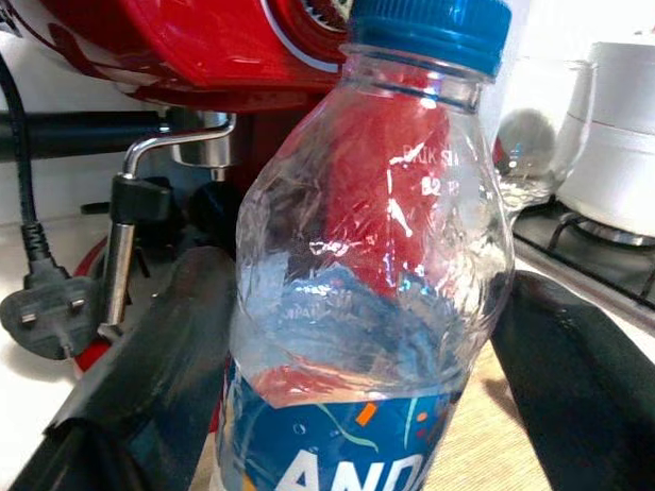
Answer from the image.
### How do the point at x=60, y=374 and the point at x=158, y=56 compare, which is closer to the camera?
A: the point at x=158, y=56 B: the point at x=60, y=374
A

### The point at x=417, y=225 and the point at x=35, y=399: which one is nearer to the camera?
A: the point at x=35, y=399 B: the point at x=417, y=225
B

### Guess how far the point at x=268, y=349 is from the lens.
A: 4.3 centimetres B: 8.5 centimetres
B

### How much distance separates the camera from the point at x=373, y=261?
A: 15.2 centimetres B: 7.8 centimetres
B

### How far is the point at x=341, y=254 from where the picture was taken?
A: 8.0 centimetres B: 16.7 centimetres
A

